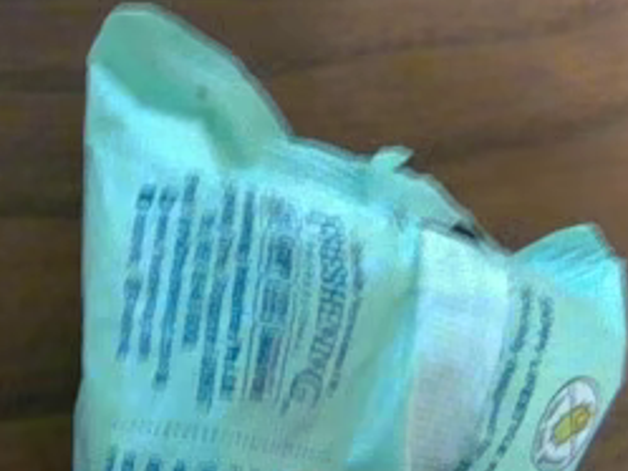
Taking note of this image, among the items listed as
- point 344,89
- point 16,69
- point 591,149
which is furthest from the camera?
point 591,149

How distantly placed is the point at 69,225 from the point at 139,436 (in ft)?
0.115

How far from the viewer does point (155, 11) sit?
0.106 metres

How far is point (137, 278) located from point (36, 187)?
0.029 m

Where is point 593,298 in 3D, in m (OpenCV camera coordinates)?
(0.034, 0.008, 0.106)

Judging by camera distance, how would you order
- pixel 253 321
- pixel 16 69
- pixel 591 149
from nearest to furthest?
pixel 253 321
pixel 16 69
pixel 591 149

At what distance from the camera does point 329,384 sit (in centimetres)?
8.2

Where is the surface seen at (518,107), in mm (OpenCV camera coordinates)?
(33, -21, 138)

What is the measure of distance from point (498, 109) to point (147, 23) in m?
0.063

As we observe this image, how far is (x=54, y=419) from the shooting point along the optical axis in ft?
0.319

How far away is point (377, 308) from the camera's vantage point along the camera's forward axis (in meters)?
0.084

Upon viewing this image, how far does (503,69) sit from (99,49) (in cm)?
7.3

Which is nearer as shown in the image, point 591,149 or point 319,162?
point 319,162

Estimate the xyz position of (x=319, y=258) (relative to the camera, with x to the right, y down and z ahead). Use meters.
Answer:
(0.000, 0.002, 0.083)

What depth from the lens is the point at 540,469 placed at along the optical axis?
10.0 cm

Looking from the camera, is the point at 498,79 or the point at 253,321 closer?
the point at 253,321

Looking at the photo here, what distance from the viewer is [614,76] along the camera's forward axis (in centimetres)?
14.9

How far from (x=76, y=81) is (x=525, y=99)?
7.4cm

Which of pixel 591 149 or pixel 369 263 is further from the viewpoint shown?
pixel 591 149

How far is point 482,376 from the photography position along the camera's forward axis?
0.301 ft

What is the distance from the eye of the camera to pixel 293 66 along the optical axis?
0.120m

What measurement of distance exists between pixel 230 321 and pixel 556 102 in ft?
0.277

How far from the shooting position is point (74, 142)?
0.339 feet
